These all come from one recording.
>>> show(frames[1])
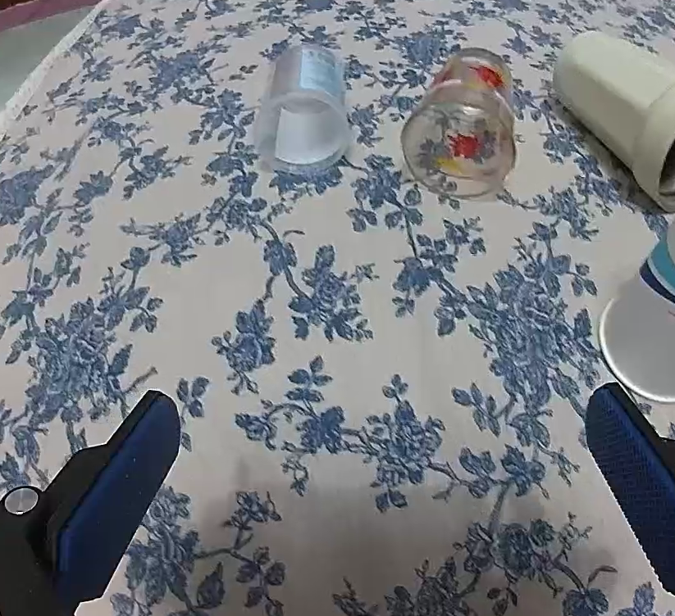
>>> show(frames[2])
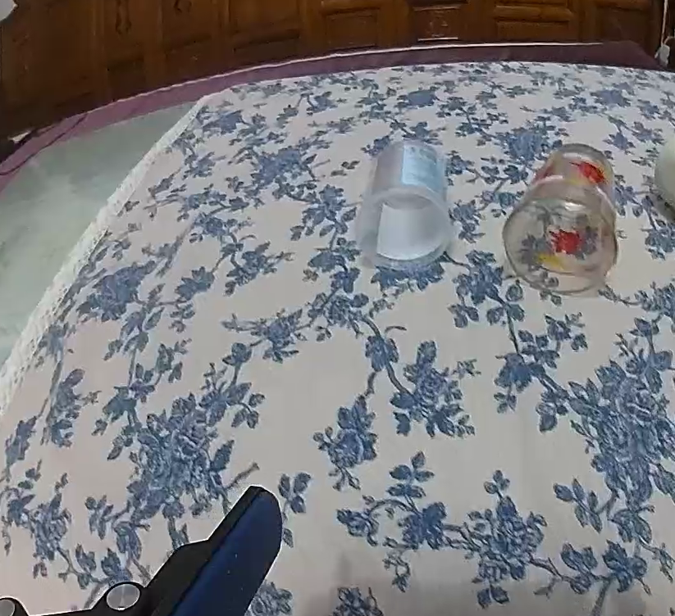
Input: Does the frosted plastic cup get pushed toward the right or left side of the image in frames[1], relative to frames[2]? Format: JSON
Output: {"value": "left"}
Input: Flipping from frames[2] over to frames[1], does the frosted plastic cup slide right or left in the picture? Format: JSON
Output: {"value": "left"}
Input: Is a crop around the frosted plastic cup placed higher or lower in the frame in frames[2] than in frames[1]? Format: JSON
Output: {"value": "lower"}
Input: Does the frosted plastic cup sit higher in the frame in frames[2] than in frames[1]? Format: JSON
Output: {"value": "no"}
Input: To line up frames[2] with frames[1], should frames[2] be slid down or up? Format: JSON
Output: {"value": "up"}
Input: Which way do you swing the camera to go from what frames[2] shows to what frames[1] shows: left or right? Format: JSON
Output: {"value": "right"}
